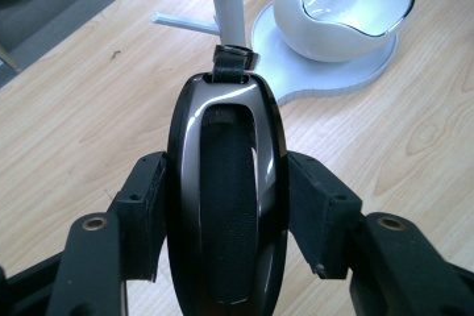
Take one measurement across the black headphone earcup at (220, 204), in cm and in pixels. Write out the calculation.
Physical size ≈ 1.8 cm
Endpoints: (201, 205), (256, 204)
Size in the image = sqrt((256 - 201)^2 + (205 - 204)^2) = 55 px
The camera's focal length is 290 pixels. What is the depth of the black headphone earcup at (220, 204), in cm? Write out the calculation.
Distance = focal length * physical size / size in the image = 290 * 1.8 / 55 = 9.5 cm
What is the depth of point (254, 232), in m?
0.09
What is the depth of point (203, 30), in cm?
21.3
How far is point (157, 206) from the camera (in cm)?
8.8
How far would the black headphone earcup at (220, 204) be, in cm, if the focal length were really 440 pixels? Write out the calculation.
Distance = focal length * physical size / size in the image = 440 * 1.8 / 55 = 14.4 cm
